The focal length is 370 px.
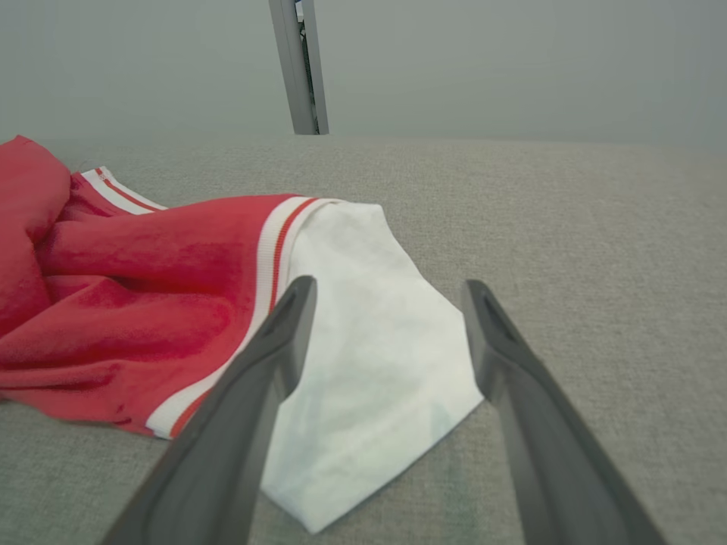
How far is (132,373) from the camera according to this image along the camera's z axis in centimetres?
15.2

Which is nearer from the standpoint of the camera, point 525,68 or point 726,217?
point 726,217

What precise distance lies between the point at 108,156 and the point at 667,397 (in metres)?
0.45

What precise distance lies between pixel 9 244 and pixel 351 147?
9.79 inches

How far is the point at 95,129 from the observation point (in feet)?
2.37

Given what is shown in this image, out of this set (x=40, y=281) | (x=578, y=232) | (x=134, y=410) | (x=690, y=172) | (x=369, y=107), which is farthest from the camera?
(x=369, y=107)

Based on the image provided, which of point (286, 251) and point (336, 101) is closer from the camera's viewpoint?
point (286, 251)

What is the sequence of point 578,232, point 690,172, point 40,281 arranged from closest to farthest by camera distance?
1. point 40,281
2. point 578,232
3. point 690,172

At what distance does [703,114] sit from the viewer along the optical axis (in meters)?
0.51

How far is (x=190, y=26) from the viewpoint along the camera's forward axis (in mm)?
575

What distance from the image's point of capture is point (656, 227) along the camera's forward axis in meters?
0.22

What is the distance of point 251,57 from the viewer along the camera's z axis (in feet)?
1.94

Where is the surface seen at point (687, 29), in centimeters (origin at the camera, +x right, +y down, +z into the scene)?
(44.4, -33.5, 45.2)

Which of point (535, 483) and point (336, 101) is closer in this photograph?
point (535, 483)

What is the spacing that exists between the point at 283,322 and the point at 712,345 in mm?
194

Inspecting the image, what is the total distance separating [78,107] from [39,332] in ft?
2.44

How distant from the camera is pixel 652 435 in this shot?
0.430 ft

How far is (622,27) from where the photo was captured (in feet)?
1.54

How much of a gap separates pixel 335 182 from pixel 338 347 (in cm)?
17.1

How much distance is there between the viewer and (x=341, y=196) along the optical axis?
0.26 metres

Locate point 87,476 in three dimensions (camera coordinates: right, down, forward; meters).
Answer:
(-0.101, 0.075, 0.139)

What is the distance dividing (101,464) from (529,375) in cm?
15.7

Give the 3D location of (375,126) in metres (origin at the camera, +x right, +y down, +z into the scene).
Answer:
(0.021, -0.252, 0.635)
